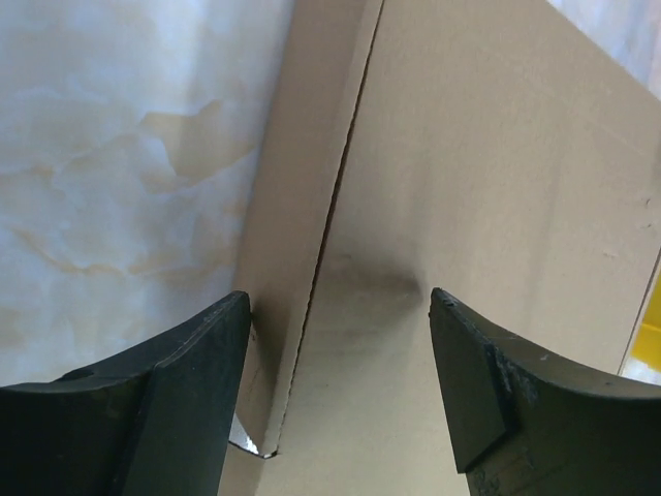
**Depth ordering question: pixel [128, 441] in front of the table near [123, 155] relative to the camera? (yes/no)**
Yes

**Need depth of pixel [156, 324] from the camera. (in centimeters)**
16.6 cm

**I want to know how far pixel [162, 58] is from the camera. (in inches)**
5.7 in

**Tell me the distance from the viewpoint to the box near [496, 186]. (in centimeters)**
16.1 cm

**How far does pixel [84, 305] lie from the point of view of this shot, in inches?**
5.9 in

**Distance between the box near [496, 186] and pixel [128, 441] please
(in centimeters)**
14.8 cm

